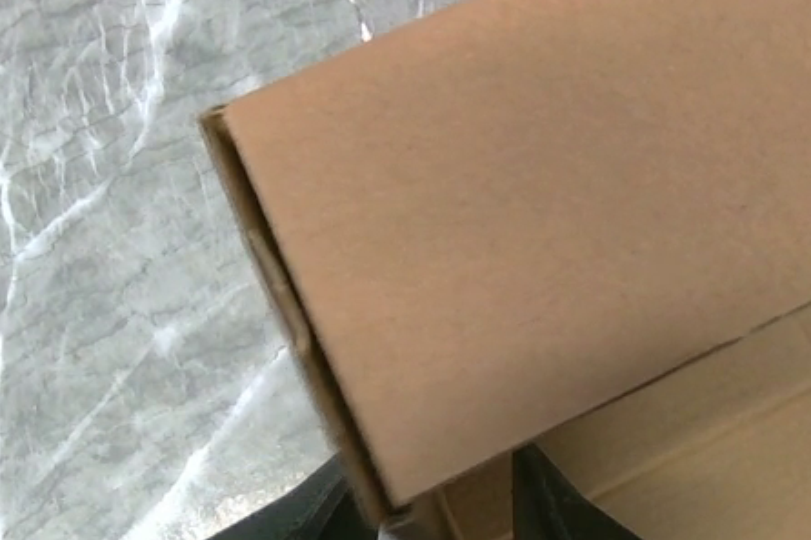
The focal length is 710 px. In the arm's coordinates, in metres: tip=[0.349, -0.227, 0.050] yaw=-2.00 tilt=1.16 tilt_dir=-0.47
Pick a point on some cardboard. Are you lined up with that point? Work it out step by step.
Cardboard: at (555, 190)
Going straight down, the gripper lands at: (445, 456)
Error right in the image ≈ 0.009 m
Error up in the image ≈ 0.023 m
Image right, in the arm's axes = (cos(yaw), sin(yaw)) = (cos(-2.00), sin(-2.00)) = (-0.416, -0.909)
Image up, in the arm's axes = (-sin(yaw), cos(yaw)) = (0.909, -0.416)
Move = error right * image right + error up * image up = 0.009 * (-0.416, -0.909) + 0.023 * (0.909, -0.416) = (0.017, -0.018) m
Target = tip + move = (0.349, -0.227) + (0.017, -0.018) = (0.366, -0.245) m
Length of the move = sqrt(0.017^2 + (-0.018)^2) = 0.025 m
Lined up (within 0.02 m)? 0.025 >= 0.02, so no
